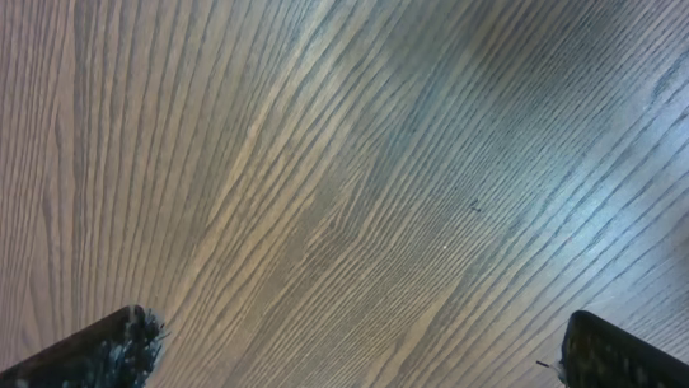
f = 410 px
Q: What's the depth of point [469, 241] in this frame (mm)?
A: About 258 millimetres
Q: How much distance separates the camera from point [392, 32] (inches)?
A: About 8.2 inches
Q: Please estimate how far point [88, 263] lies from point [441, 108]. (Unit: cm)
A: About 31.2 centimetres
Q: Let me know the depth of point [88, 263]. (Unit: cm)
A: About 35.1 centimetres
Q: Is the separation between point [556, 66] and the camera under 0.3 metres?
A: Yes
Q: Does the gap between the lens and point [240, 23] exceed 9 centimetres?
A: Yes
